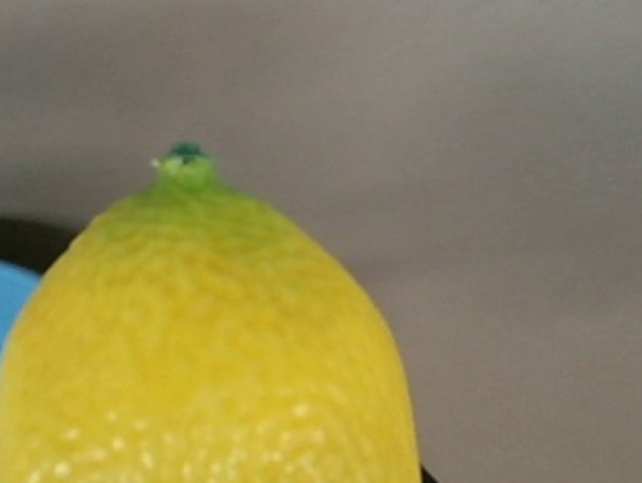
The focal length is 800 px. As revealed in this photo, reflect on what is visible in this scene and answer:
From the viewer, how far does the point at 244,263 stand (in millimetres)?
107

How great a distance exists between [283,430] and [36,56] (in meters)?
0.177

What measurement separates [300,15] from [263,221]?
13.7 cm

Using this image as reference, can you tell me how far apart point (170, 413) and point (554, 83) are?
19.1cm

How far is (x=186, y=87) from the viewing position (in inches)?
9.50

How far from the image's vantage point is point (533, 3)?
0.787 feet

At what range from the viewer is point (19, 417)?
10.2cm

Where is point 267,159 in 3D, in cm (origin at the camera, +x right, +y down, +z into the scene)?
(-1.7, -2.6, 25.2)

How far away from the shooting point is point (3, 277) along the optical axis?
9.31 inches

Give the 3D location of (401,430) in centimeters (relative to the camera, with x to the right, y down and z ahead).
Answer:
(1.1, 2.6, 11.5)

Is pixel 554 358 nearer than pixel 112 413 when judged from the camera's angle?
No

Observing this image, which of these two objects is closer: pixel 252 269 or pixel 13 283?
pixel 252 269

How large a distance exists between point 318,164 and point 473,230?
5.6 cm

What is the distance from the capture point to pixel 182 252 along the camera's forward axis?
0.107 meters

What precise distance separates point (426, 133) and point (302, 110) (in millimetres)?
40

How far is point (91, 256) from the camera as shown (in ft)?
0.362

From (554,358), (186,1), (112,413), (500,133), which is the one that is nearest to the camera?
(112,413)

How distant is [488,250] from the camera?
268 millimetres

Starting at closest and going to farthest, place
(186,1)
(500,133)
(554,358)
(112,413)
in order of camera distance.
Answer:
(112,413) → (186,1) → (500,133) → (554,358)

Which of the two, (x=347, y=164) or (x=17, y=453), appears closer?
(x=17, y=453)

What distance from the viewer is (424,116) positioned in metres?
0.250

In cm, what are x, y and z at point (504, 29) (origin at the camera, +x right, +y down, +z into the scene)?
(5.6, -6.5, 24.2)
